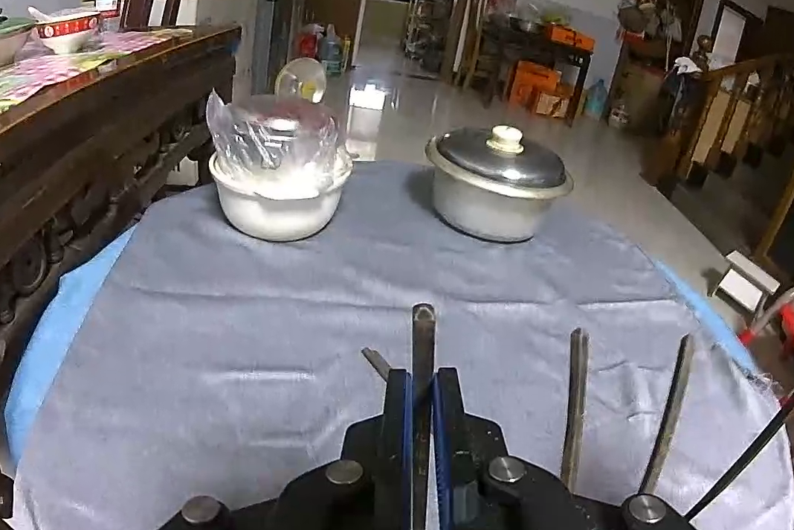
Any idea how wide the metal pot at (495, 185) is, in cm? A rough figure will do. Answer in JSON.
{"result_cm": 19}

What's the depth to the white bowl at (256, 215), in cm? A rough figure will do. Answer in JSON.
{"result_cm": 51}

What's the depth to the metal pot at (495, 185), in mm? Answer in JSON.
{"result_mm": 571}

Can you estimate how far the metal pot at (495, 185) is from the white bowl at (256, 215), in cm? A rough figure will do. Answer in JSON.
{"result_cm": 30}

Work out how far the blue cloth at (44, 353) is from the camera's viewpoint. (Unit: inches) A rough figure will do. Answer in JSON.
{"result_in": 12}

